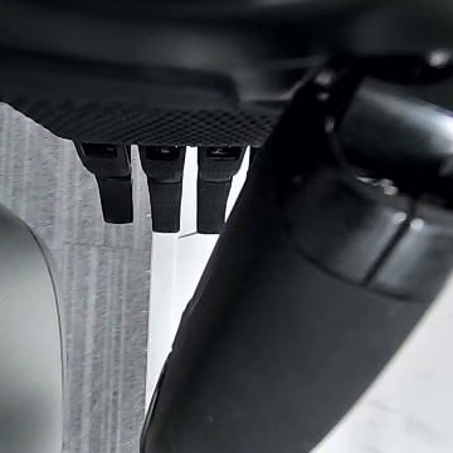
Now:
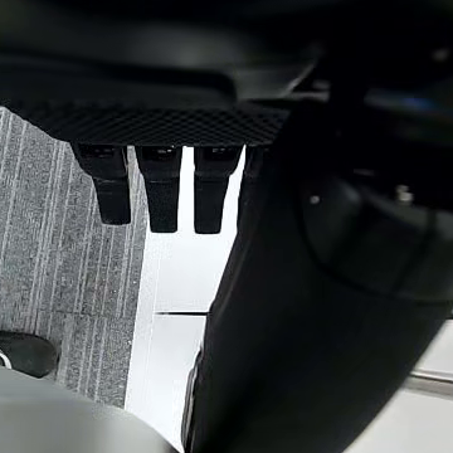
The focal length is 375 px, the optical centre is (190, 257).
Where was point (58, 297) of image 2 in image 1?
[81, 230]
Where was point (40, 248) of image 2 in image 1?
[60, 184]
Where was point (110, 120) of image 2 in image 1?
on the gripper
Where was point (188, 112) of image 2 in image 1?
on the gripper
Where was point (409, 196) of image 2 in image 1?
on the gripper
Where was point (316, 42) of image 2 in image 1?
on the gripper
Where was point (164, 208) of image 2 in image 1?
on the gripper
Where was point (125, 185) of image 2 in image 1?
on the gripper
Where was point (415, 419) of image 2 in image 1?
out of view
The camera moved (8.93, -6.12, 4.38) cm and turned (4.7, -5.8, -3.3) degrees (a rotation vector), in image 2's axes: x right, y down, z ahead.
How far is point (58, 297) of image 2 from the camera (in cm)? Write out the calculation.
Same point in image 1: (81, 230)
Lens distortion: small
Corrected for the turn = (81, 230) rotated by (-4.7, 5.8, 3.3) degrees = (122, 256)
Parallax in x = 122 − 58 = 64 px
Pixels from centre = 122 − 190 = -68 px
Depth = (focal length × move right − pixels from centre × move ahead) ÷ parallax = (375 × 8.93 − (-68) × 4.38) ÷ 64 = (3348.75 − (-297.84)) ÷ 64 = 3646.59 ÷ 64 = 57.0 cm
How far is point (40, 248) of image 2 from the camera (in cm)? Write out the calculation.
Same point in image 1: (60, 184)
Lens distortion: small
Corrected for the turn = (60, 184) rotated by (-4.7, 5.8, 3.3) degrees = (106, 211)
Parallax in x = 106 − 40 = 66 px
Pixels from centre = 106 − 190 = -84 px
Depth = (focal length × move right − pixels from centre × move ahead) ÷ parallax = (375 × 8.93 − (-84) × 4.38) ÷ 66 = (3348.75 − (-367.92)) ÷ 66 = 3716.67 ÷ 66 = 56.3 cm
